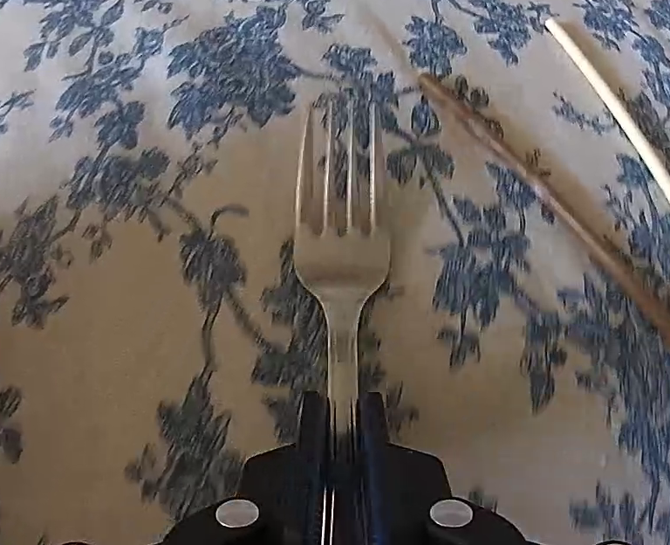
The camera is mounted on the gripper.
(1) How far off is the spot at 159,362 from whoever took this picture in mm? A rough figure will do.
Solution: 139
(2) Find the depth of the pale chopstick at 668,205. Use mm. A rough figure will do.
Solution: 166
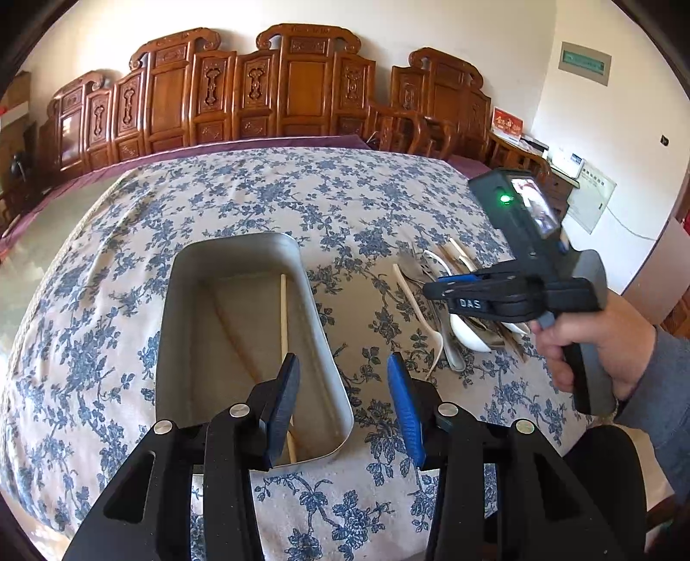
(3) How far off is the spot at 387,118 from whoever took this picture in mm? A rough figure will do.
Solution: 962
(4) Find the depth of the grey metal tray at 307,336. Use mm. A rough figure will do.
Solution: 240
